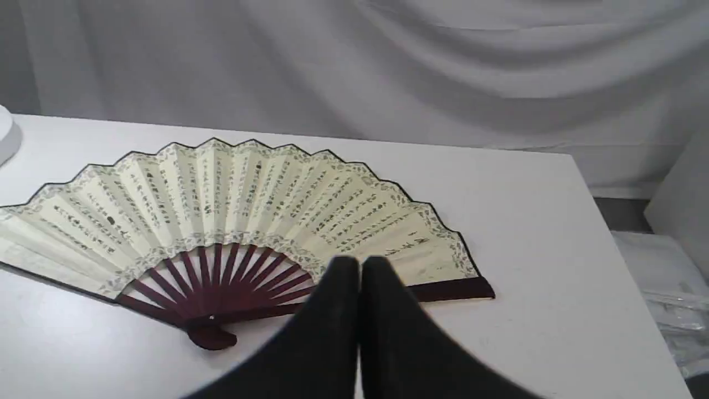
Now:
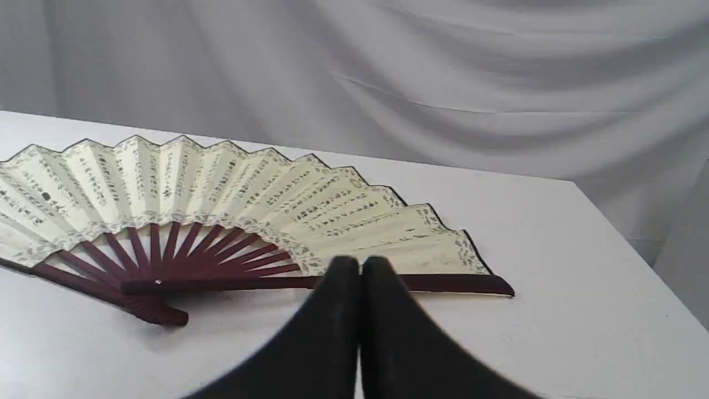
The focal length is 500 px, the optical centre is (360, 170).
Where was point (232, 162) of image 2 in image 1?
[259, 164]
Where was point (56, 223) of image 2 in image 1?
[124, 251]
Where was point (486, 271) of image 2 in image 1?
[474, 272]
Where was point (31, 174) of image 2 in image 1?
[95, 197]
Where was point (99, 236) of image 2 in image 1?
[160, 262]
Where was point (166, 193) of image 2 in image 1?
[207, 209]
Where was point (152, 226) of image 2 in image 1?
[199, 249]
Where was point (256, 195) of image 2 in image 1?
[281, 204]
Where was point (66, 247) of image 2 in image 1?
[136, 275]
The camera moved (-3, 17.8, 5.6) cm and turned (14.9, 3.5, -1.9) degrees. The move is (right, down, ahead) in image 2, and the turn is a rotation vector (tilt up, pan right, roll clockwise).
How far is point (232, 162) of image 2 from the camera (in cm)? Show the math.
Match in image 1: (259, 164)
Lens distortion: small
With the camera's turn undone = (259, 164) rotated by (-14.9, -3.5, 1.9) degrees = (221, 293)
Shift in y = 293 - 162 = 131 px
Pixels from centre = 293 - 170 = 123 px
Depth = (focal length * move down - pixels from centre * move ahead) / shift = (500 * 17.8 - 123 * 5.6) / 131 = (8900 - 688.8) / 131 = 8211.2 / 131 = 62.7 cm
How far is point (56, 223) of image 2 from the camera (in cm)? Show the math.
Match in image 1: (124, 251)
Lens distortion: small
With the camera's turn undone = (124, 251) rotated by (-14.9, -3.5, 1.9) degrees = (59, 389)
Shift in y = 389 - 223 = 166 px
Pixels from centre = 389 - 170 = 219 px
Depth = (focal length * move down - pixels from centre * move ahead) / shift = (500 * 17.8 - 219 * 5.6) / 166 = (8900 - 1226.4) / 166 = 7673.6 / 166 = 46.2 cm
